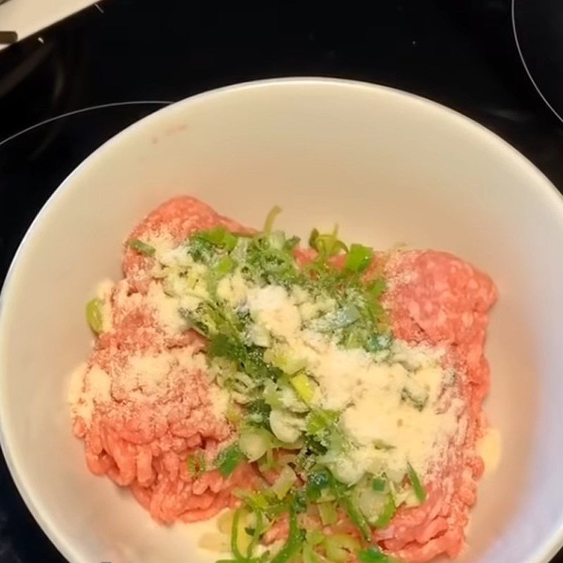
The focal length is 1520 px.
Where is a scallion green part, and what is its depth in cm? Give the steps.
Position in the image: (416, 484)
Endpoints: (408, 463), (423, 502)
Size in pixels = √((423 − 408)² + (502 − 463)²) = 42 px
Physical size ≈ 1.6 cm
Depth = focal length × physical size ÷ size in pixels = 1520 × 1.6 ÷ 42 = 57.9 cm
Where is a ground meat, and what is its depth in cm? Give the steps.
Position in the image: (196, 426)
Endpoints: (73, 422), (485, 390)
Size in pixels = √((485 − 73)² + (422 − 390)²) = 413 px
Physical size ≈ 16.3 cm
Depth = focal length × physical size ÷ size in pixels = 1520 × 16.3 ÷ 413 = 60.0 cm
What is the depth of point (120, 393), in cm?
59.3
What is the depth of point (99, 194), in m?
0.617
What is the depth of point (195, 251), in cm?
61.1
